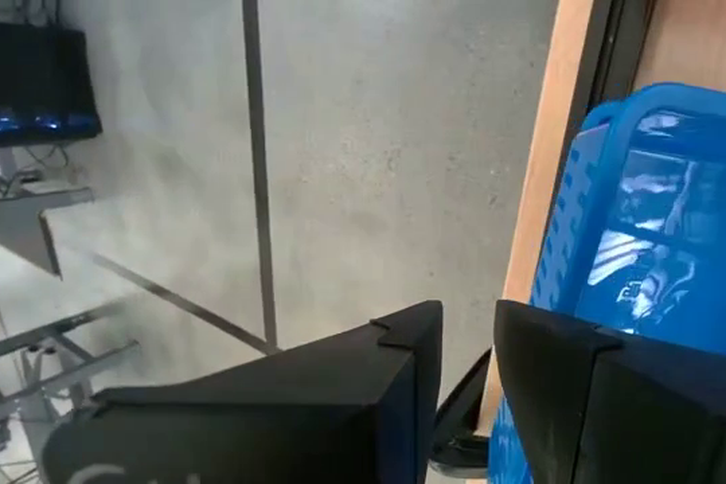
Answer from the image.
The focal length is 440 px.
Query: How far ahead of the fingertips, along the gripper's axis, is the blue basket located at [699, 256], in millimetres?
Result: Roughly 83 mm
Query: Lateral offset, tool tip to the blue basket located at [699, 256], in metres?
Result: 0.109 m to the right
